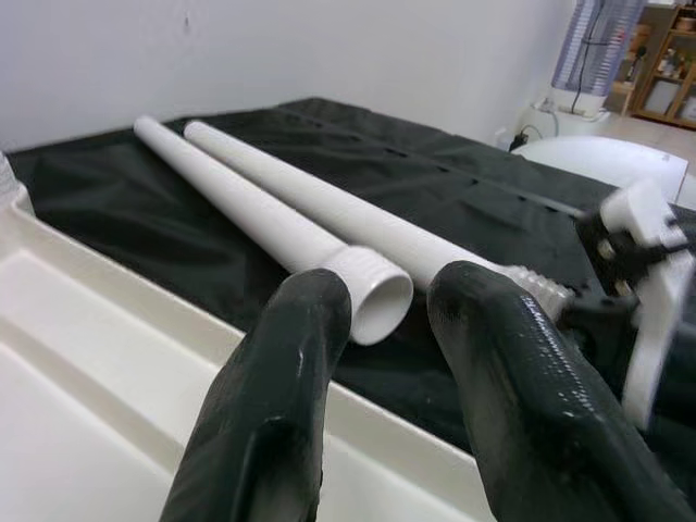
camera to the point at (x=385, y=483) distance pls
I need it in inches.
6.4 in

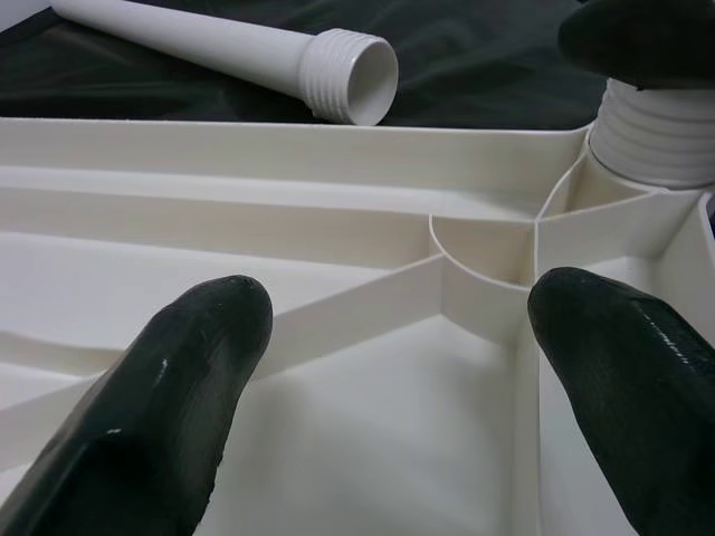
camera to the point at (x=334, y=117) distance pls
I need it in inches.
9.8 in

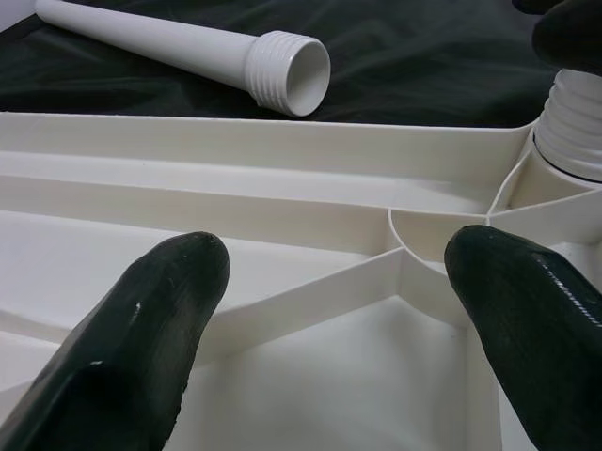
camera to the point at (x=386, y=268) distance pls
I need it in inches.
5.3 in

